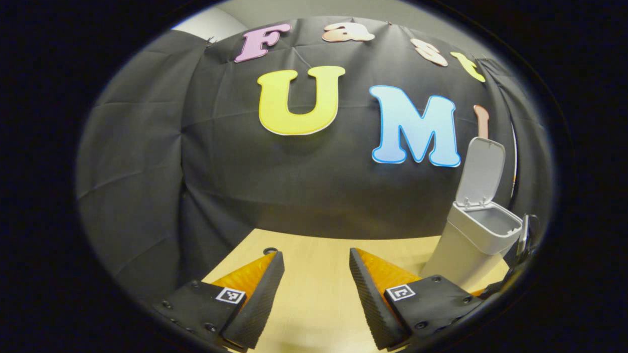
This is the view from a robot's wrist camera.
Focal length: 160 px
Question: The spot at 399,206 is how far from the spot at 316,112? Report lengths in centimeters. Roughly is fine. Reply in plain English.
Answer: The estimated distance from the spot at 399,206 to the spot at 316,112 is 50 cm.

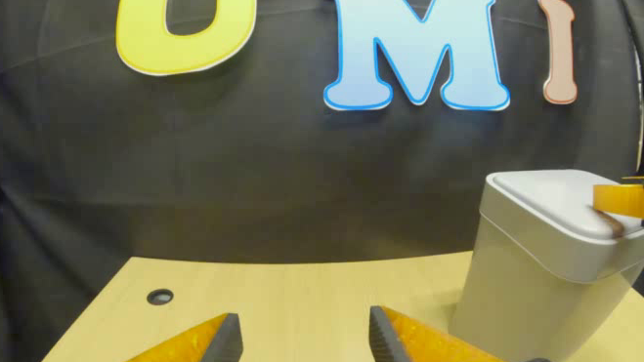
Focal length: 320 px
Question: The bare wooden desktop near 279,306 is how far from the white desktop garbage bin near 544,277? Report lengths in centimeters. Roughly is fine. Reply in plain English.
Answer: The estimated distance from the bare wooden desktop near 279,306 to the white desktop garbage bin near 544,277 is 45 cm.

